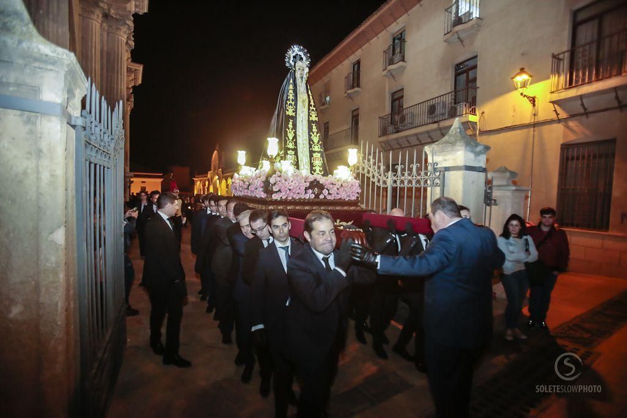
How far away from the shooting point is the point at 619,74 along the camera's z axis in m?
8.78

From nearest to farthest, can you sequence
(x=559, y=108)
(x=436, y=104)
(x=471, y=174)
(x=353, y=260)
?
(x=353, y=260)
(x=471, y=174)
(x=559, y=108)
(x=436, y=104)

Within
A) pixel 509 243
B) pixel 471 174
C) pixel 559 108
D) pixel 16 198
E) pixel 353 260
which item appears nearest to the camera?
pixel 16 198

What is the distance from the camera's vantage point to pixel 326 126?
26.0 metres

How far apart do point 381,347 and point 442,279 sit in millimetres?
1836

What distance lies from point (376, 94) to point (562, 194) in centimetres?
1236

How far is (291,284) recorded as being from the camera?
2410 millimetres

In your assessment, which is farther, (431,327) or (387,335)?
(387,335)

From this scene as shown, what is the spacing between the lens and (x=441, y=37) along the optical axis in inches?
591

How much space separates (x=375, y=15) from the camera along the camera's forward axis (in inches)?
723

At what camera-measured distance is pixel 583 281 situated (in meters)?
7.65

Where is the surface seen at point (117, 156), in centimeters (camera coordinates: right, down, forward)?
(-222, -59, 363)

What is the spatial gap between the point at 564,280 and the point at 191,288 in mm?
8770

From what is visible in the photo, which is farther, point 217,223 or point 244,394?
point 217,223

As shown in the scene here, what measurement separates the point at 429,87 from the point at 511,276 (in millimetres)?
13493

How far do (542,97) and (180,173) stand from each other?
39769 mm

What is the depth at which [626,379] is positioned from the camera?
11.4 feet

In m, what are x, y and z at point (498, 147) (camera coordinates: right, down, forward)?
(7.04, -2.35, 12.21)

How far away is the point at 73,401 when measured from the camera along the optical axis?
6.93 feet

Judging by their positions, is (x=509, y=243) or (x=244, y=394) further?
(x=509, y=243)

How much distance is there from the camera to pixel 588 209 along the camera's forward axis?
9391mm

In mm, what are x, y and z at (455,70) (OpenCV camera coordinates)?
(6422, -6243, 14492)

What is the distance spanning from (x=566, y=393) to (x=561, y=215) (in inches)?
341
